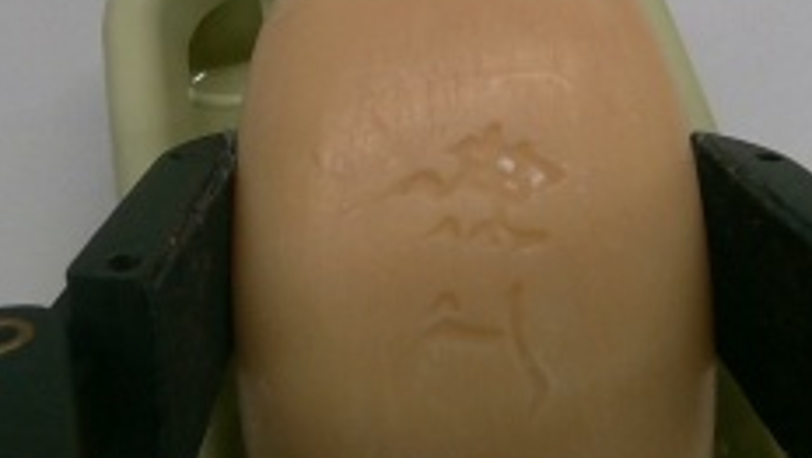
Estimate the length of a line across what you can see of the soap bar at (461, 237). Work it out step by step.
Physical size: about 5.1 cm
Endpoints: (236, 237), (701, 237)
Size in the image = 701 - 236 = 465 px
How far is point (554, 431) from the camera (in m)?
0.074
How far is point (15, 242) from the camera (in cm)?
13.4
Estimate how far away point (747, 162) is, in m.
0.086
